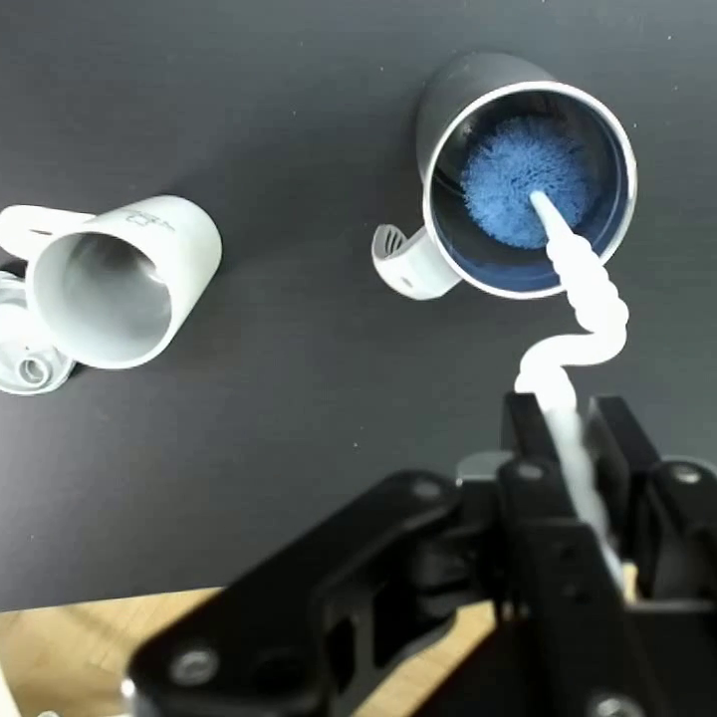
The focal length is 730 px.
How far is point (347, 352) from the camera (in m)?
0.565
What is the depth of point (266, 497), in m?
0.619
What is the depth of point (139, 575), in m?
0.650
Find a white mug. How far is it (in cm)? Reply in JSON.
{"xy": [124, 265], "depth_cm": 51.0}
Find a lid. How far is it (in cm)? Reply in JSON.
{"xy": [9, 355], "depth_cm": 54.6}
